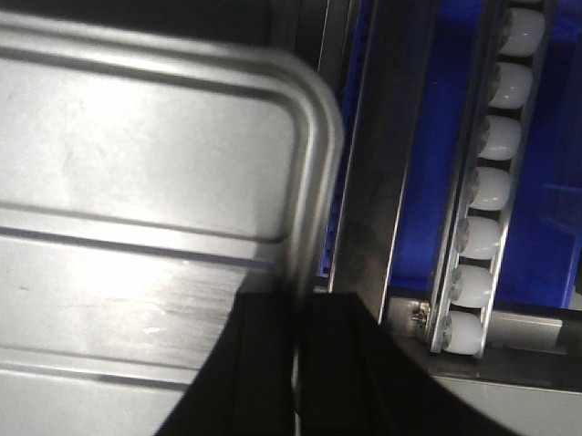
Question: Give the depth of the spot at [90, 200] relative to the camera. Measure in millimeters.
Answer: About 120 millimeters from the camera.

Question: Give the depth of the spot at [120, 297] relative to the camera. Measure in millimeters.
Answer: About 129 millimeters from the camera.

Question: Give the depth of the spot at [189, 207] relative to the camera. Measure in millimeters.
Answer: About 122 millimeters from the camera.

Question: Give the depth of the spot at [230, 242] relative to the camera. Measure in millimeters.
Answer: About 123 millimeters from the camera.

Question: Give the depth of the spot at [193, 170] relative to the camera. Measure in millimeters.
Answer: About 118 millimeters from the camera.

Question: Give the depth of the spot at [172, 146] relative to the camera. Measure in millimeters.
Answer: About 116 millimeters from the camera.

